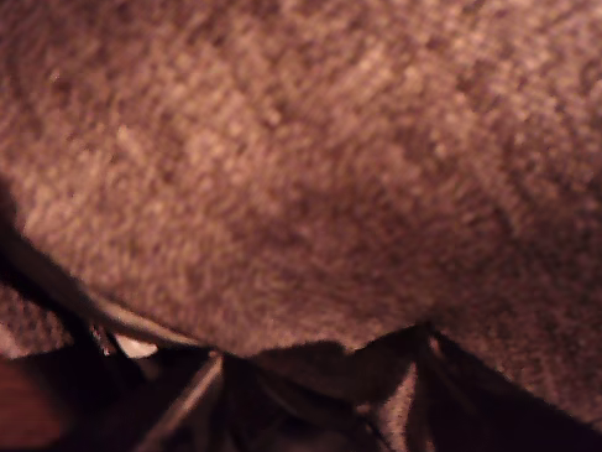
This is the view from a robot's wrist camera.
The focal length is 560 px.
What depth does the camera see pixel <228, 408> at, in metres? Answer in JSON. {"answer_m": 0.121}
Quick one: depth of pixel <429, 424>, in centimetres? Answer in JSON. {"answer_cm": 12.0}
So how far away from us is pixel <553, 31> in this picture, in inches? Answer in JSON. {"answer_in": 4.0}
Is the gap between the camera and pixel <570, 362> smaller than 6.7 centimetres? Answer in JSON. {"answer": false}
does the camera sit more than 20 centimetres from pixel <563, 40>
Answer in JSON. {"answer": false}
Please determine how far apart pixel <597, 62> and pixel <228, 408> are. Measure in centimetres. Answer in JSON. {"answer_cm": 10.0}
